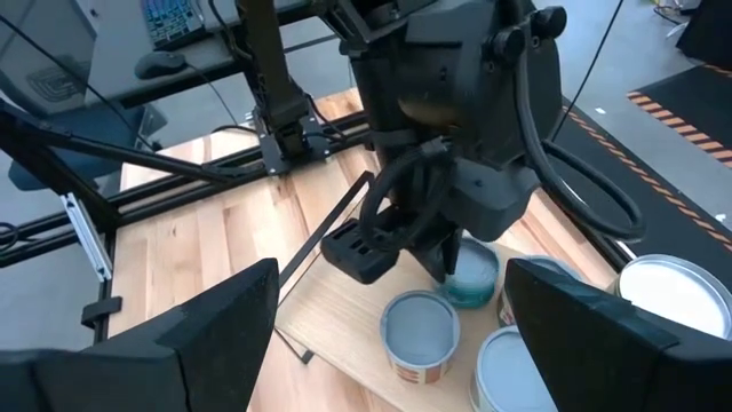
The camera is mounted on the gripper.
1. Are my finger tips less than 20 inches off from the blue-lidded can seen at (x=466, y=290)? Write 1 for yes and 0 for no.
1
